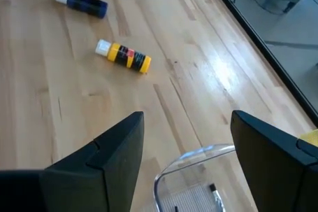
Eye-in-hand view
the blue bottle at 82,3 left-right relation to gripper - Left
gripper advance needed to reach the blue bottle at 82,3 - 0.397 meters
